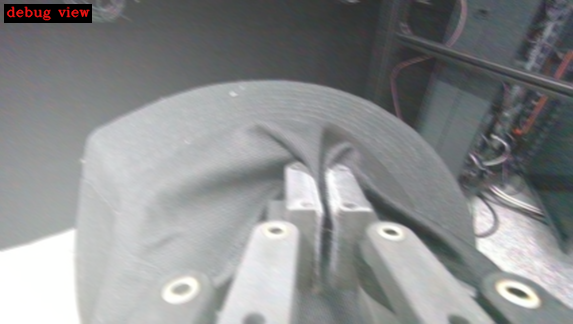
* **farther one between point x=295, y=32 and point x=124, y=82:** point x=295, y=32
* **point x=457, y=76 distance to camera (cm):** 110.7
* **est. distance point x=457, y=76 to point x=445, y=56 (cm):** 9.8
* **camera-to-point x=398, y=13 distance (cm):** 114.9
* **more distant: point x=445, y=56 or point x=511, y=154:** point x=511, y=154
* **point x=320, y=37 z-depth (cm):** 118.2
